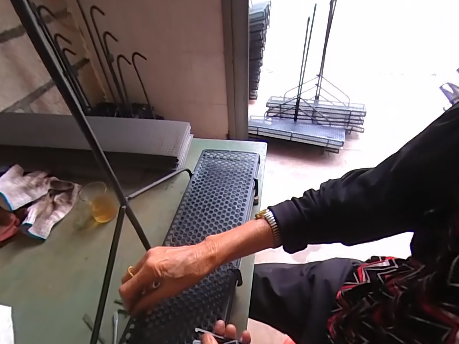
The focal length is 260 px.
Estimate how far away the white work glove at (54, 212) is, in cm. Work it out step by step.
Endpoints: (72, 182), (28, 235)
Physical span ≈ 16.5 cm
Span in the image = √((72 − 28)² + (235 − 182)²) = 69 px
Distance from the camera = focal length × physical span ÷ span in the image = 260 × 16.5 ÷ 69 = 62.2 cm
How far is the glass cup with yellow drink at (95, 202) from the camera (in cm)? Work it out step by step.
Endpoints: (87, 183), (111, 220)
Physical span ≈ 9.9 cm
Span in the image = √((111 − 87)² + (220 − 183)²) = 44 px
Distance from the camera = focal length × physical span ÷ span in the image = 260 × 9.9 ÷ 44 = 58.5 cm
